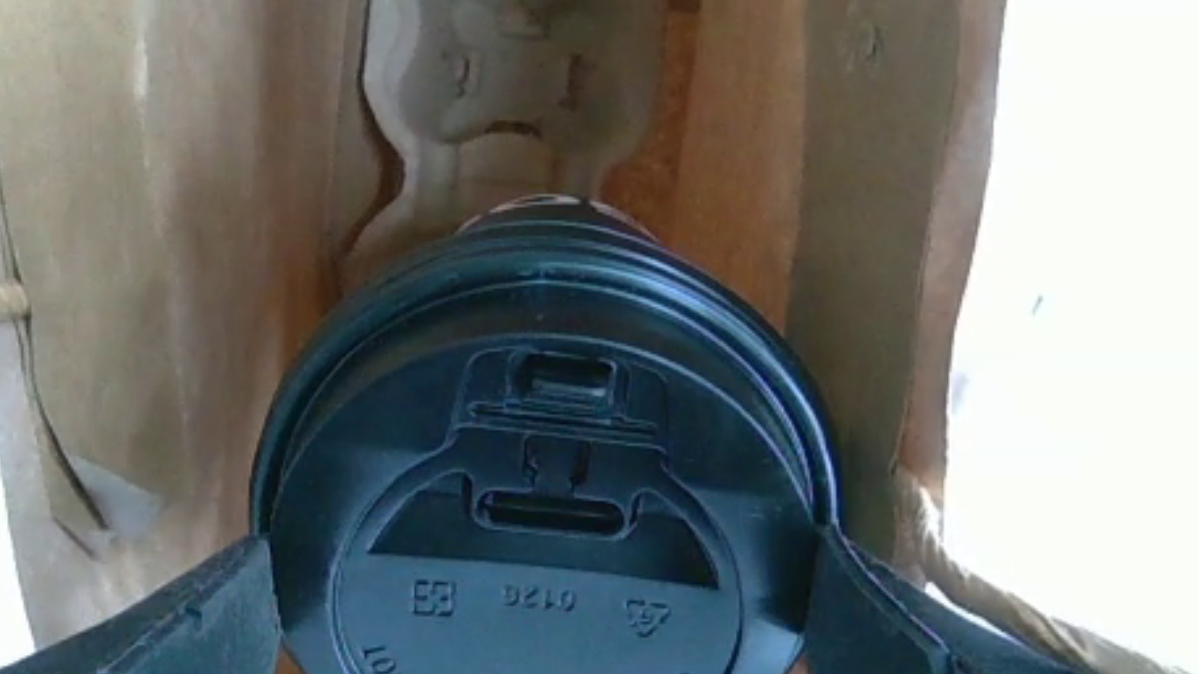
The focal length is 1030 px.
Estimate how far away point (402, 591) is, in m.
0.139
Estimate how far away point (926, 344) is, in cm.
14.1
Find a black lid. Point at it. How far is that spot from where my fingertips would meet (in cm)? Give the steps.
Where the fingertips would meet: pixel (544, 558), depth ≈ 14.9 cm
Black lid: pixel (543, 478), depth ≈ 13.3 cm
Forward = object depth − fingertip depth = 13.3 − 14.9 = -1.6 cm
Right of the fingertips ≈ 0.0 cm
Down from the fingertips ≈ -1.2 cm
Total distance = √(forward² + right² + down²) = √((-1.6)² + 0.0² + (-1.2)²) = 2.0 cm
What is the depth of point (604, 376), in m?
0.128
